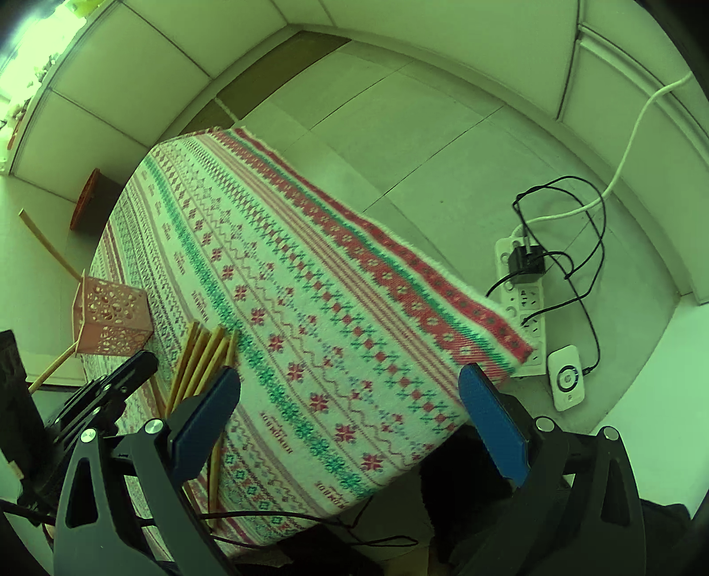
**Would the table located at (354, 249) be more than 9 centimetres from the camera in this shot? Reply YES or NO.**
YES

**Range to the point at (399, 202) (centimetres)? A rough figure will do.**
47 centimetres

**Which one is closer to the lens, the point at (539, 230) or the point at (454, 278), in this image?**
the point at (454, 278)

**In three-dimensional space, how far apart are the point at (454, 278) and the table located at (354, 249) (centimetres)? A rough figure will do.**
8 centimetres

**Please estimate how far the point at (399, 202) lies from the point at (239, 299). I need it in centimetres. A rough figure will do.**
35 centimetres

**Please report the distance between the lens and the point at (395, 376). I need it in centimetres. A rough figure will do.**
16 centimetres

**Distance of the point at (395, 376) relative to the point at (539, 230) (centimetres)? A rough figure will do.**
39 centimetres

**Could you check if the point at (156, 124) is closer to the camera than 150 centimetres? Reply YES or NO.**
YES

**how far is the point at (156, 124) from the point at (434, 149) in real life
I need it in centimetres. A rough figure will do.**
111 centimetres

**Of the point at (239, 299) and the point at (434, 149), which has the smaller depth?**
the point at (239, 299)

